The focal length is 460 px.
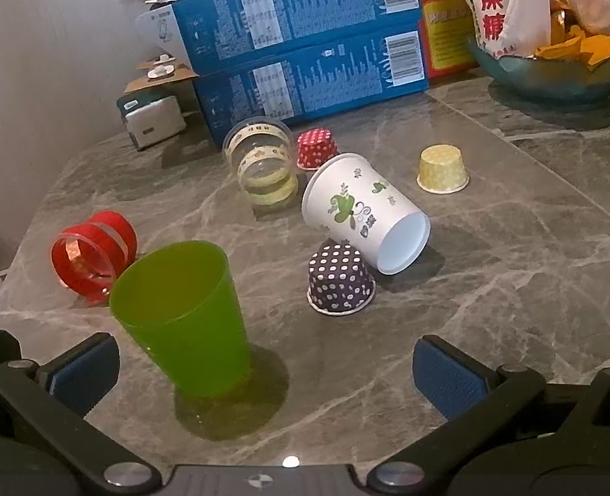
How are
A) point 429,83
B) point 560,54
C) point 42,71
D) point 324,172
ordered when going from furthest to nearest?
1. point 42,71
2. point 429,83
3. point 560,54
4. point 324,172

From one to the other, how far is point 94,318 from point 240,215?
176mm

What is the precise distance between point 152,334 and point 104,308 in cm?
18.0

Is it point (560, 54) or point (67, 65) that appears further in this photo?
point (67, 65)

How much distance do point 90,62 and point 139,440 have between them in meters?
0.696

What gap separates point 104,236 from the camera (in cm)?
37.9

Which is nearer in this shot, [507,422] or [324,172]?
[507,422]

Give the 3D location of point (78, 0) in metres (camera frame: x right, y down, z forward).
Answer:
(-0.387, -0.429, 0.653)

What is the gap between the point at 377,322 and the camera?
0.313 m

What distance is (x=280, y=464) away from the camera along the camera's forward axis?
0.242m

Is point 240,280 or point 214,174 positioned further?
point 214,174

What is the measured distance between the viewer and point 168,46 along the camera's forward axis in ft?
1.687

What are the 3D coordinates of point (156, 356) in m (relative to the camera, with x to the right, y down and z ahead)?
(-0.086, 0.064, 0.257)

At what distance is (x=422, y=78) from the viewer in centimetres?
60.9

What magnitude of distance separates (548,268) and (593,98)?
29.2 cm

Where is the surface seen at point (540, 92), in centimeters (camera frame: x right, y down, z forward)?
(27.9, -17.7, 47.2)

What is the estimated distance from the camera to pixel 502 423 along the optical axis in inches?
2.83

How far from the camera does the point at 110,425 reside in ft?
0.927

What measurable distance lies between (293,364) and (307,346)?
0.056ft

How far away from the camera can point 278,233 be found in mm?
422

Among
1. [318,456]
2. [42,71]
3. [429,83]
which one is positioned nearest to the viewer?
[318,456]

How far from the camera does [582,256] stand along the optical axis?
12.08 inches

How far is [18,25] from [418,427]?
851 millimetres
